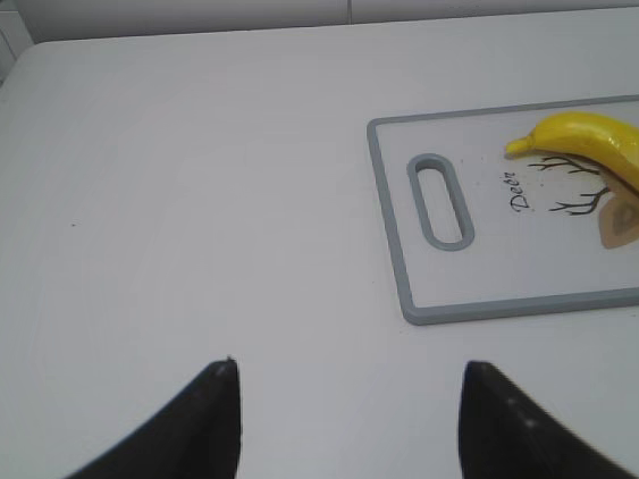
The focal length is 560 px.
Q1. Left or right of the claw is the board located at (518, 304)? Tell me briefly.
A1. right

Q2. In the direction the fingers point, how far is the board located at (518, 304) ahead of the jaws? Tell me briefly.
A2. The board located at (518, 304): 25.3 cm.

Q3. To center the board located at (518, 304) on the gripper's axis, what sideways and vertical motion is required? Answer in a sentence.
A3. You'd move 12.1 cm right and 9.5 cm down.

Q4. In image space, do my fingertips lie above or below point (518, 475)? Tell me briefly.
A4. In the image, the fingertips are above point (518, 475).

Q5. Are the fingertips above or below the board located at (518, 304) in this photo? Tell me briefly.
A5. In the photo, the fingertips are below the board located at (518, 304).

